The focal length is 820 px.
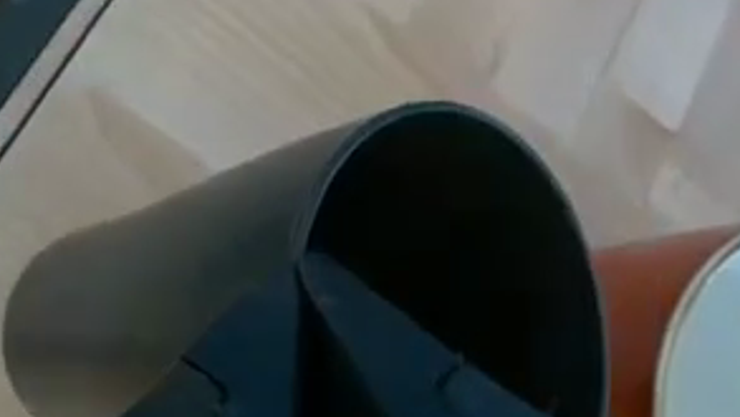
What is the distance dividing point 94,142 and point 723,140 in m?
0.310

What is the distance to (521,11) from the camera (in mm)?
386

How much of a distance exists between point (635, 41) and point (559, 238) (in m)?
0.283

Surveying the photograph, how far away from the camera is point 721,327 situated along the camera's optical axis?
0.662 ft

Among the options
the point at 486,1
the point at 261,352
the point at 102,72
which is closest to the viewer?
the point at 261,352

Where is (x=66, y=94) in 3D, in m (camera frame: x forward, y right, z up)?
(0.249, -0.097, 0.036)

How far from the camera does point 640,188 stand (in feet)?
1.325

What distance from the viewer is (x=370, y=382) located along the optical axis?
7.1cm

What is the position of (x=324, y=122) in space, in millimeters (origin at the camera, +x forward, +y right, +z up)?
(292, -17, 31)

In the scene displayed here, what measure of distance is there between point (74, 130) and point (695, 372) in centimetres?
18.2

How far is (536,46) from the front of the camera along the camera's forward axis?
38.8 cm

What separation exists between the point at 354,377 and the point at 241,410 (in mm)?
13

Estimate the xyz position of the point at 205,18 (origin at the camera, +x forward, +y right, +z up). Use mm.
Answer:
(274, -57, 65)

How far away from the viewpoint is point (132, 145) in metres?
0.257

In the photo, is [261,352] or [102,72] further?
[102,72]

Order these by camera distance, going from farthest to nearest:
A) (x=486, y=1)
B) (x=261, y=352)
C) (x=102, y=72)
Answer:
1. (x=486, y=1)
2. (x=102, y=72)
3. (x=261, y=352)

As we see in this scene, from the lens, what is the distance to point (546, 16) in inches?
15.44

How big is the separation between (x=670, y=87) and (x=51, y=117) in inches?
11.74

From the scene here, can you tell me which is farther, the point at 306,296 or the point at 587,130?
the point at 587,130

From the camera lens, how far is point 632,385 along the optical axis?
200mm

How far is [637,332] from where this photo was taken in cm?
20.5

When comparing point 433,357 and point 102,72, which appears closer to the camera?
point 433,357
